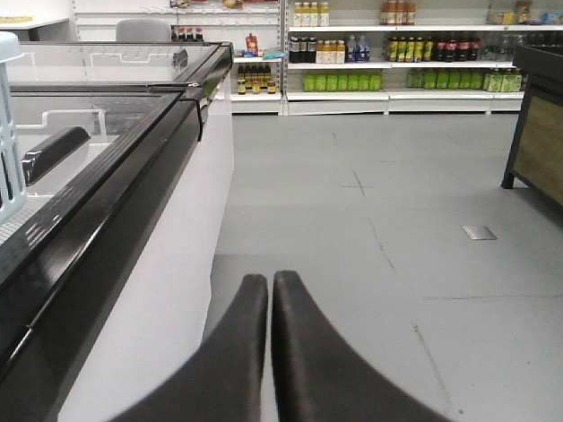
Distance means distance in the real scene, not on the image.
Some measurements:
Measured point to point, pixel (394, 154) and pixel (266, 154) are 0.86 m apart.
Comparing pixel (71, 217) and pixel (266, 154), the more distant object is pixel (266, 154).
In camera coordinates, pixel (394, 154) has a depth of 2.98 m.
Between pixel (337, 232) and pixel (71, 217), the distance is 1.70 m.
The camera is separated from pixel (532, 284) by 1.71 m.
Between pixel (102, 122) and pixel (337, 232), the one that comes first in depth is pixel (102, 122).
